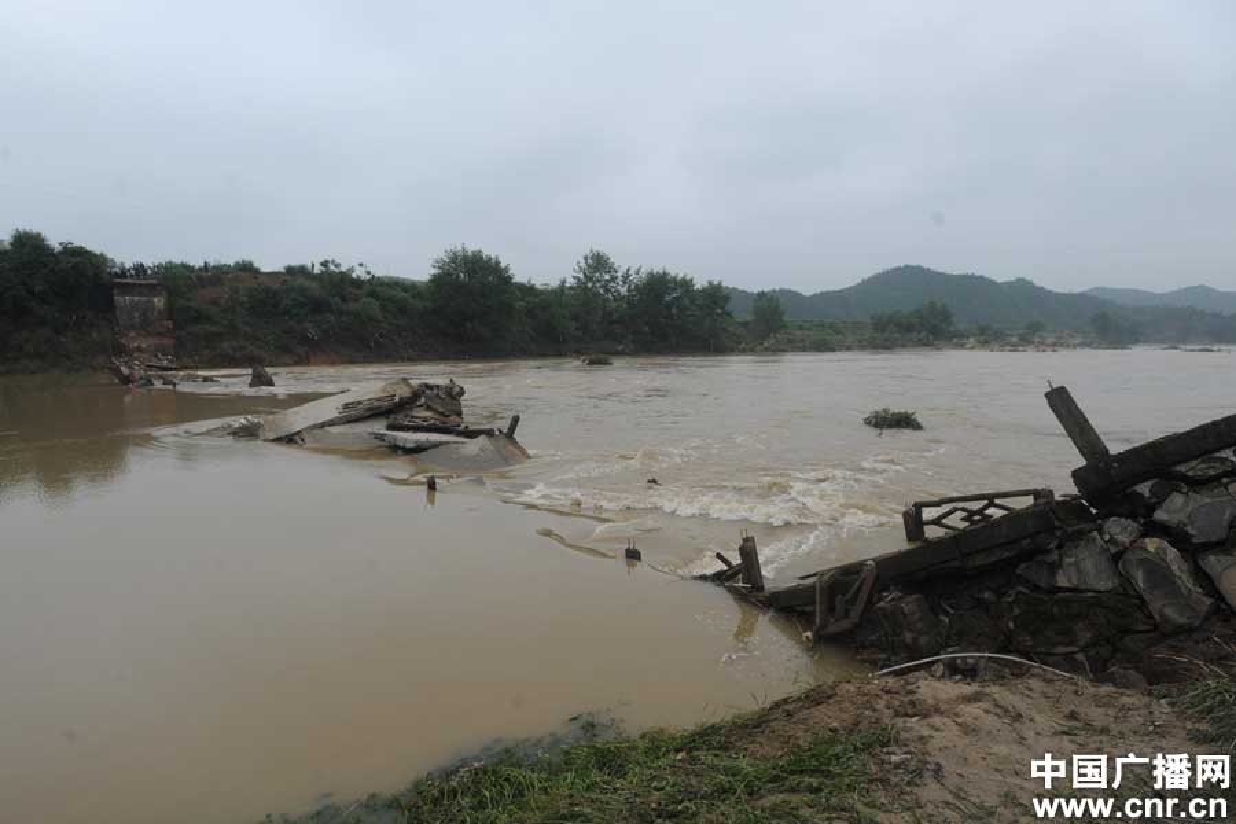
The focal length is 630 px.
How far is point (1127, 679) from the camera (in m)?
3.860
